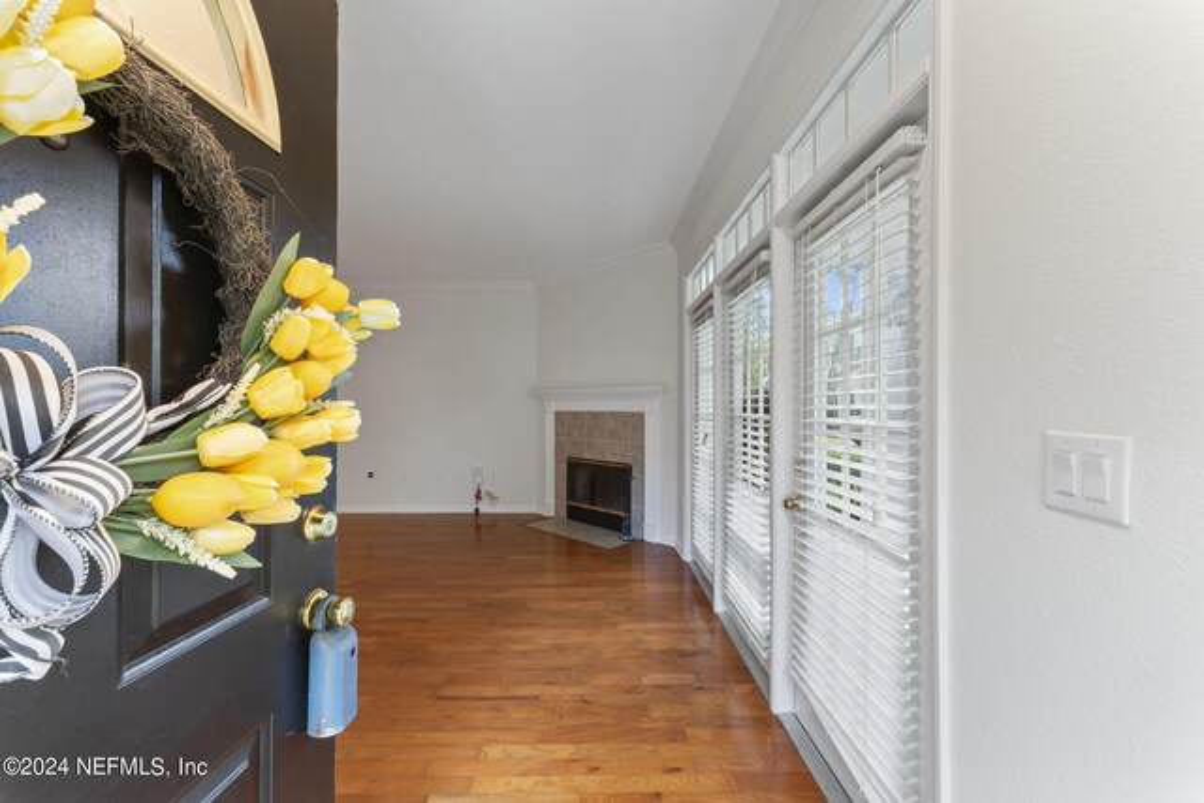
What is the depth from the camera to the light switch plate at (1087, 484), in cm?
75.1
